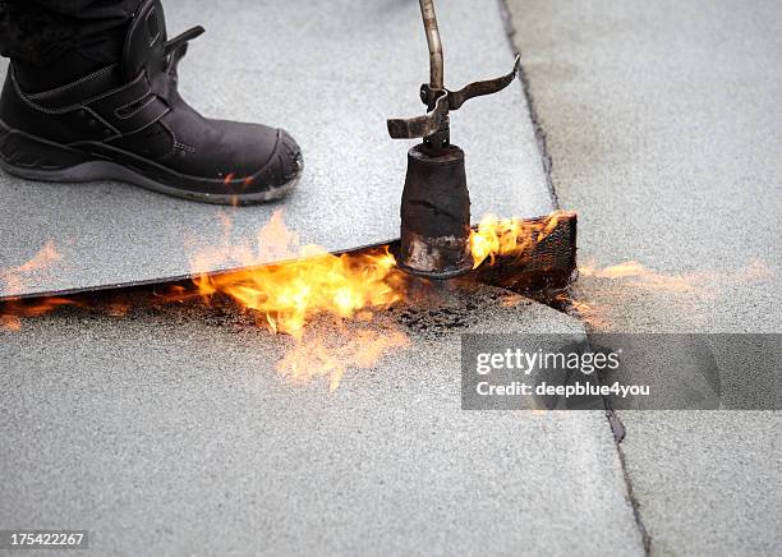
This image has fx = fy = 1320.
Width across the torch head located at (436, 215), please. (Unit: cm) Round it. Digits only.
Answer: 6
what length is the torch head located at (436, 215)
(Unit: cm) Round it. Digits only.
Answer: 12
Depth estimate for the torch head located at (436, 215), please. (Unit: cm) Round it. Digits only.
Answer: 120
